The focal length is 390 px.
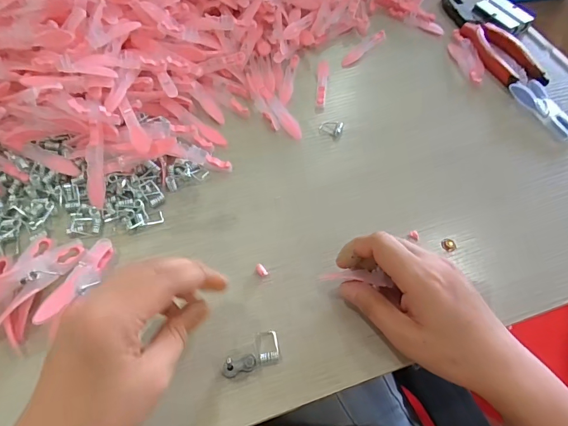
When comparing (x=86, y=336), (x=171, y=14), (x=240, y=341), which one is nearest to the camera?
(x=86, y=336)

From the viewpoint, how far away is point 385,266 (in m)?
0.26

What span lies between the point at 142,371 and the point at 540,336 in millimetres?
658

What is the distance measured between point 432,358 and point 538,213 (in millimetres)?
225

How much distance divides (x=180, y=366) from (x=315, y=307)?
0.353 ft

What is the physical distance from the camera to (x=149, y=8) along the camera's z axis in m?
0.42

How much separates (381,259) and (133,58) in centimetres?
30.6

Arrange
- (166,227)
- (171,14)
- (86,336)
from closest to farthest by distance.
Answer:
(86,336) → (166,227) → (171,14)

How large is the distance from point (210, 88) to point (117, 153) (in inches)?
5.10

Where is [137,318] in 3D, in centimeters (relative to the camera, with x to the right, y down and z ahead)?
(-7.6, 5.5, 20.3)

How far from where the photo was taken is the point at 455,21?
20.23 inches

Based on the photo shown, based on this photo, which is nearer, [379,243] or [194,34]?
[379,243]

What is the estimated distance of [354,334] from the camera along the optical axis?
29.1cm

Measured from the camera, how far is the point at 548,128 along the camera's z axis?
1.337 feet

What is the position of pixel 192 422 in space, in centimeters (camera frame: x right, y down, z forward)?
(-6.2, 14.0, 26.1)

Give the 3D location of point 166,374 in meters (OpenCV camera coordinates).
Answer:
(-0.065, 0.090, 0.217)

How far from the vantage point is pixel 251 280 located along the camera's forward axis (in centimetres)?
31.3

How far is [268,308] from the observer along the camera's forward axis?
30.2 centimetres

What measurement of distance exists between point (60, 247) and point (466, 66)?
46.2 centimetres

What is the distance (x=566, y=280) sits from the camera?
1.162 ft

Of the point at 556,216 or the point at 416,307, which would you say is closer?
the point at 416,307

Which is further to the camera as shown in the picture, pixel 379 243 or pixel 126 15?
pixel 126 15

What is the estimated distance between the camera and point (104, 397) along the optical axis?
194mm
